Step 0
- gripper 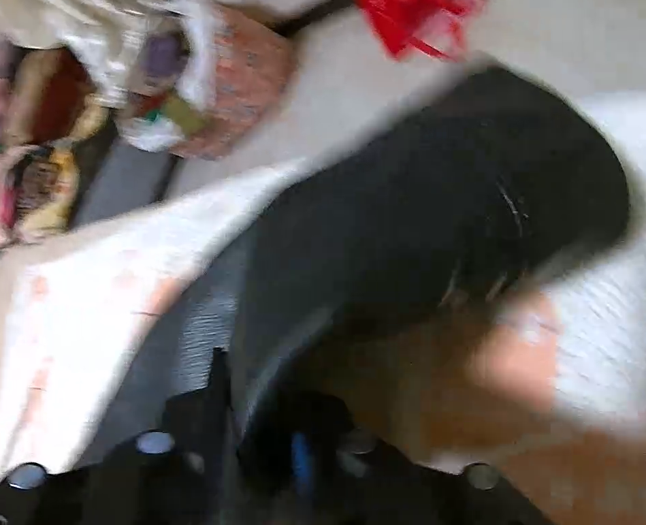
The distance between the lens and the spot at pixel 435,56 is 943 millimeters.
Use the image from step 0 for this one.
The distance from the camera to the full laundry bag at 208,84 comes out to 1124 millimeters.
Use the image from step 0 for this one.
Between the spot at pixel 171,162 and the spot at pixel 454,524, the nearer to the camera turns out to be the spot at pixel 454,524.
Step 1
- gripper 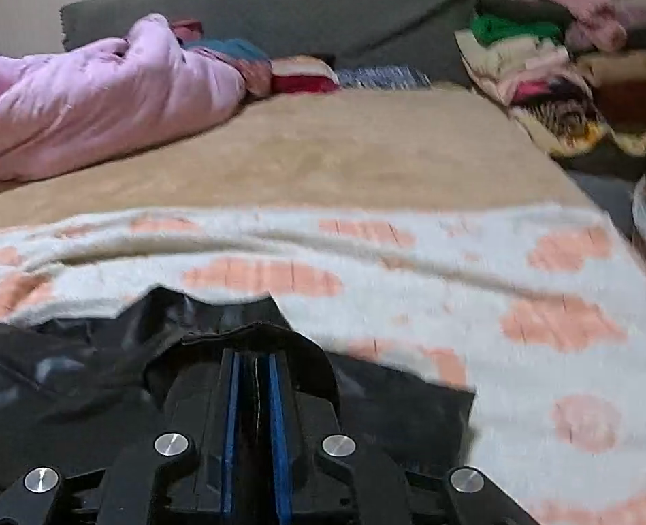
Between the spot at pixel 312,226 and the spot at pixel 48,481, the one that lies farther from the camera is the spot at pixel 312,226.
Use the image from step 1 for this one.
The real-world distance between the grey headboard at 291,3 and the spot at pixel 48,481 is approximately 2054 millimeters.
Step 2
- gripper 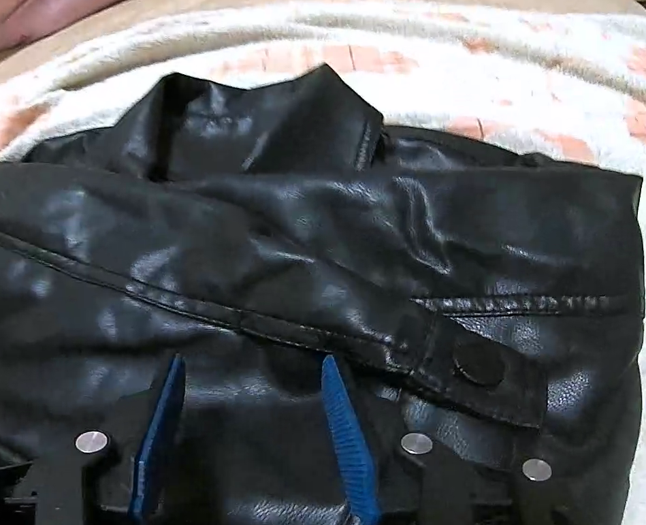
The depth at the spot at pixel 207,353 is 140 millimeters.
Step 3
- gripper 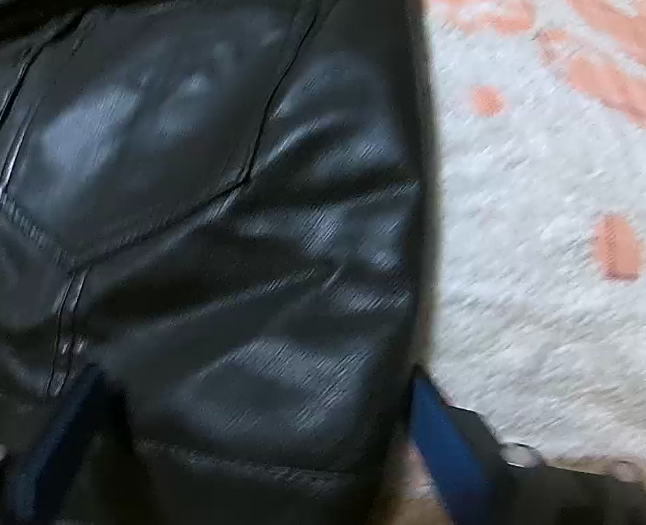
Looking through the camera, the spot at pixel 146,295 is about 115 millimeters away.
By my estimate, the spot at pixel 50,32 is 197 millimeters from the camera.
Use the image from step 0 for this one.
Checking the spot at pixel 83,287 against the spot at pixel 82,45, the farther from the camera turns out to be the spot at pixel 82,45.
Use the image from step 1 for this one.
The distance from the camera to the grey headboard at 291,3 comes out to 1683 millimeters.
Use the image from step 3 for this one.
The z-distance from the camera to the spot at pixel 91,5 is 215 millimeters.
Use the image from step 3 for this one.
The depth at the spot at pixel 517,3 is 169 millimeters.
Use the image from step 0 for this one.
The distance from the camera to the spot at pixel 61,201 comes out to 1233 millimeters.
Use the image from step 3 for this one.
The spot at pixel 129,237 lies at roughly 121 millimeters from the camera.
